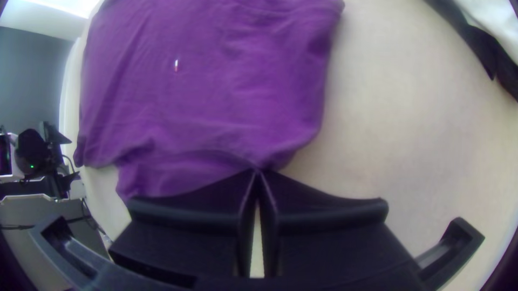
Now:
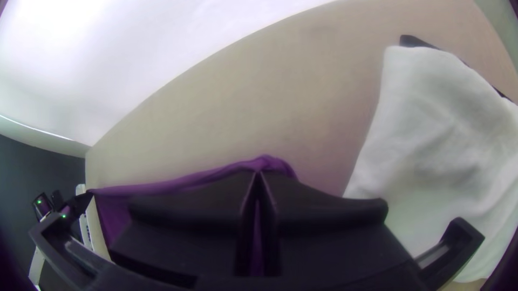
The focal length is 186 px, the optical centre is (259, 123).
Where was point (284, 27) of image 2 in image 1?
out of view
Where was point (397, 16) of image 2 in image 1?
out of view
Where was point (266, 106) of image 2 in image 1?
out of view
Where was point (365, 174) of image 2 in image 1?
moved
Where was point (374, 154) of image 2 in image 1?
moved
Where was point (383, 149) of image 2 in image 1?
moved
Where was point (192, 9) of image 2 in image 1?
out of view
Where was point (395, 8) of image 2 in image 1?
out of view
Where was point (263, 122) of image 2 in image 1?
out of view
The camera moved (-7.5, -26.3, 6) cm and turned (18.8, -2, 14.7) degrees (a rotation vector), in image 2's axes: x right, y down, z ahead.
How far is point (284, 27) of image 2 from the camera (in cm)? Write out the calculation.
In image 1: out of view, so can't triangulate
Depth ≈ 20.7 cm
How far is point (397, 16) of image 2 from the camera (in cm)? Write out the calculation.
In image 1: out of view, so can't triangulate
Depth ≈ 14.4 cm
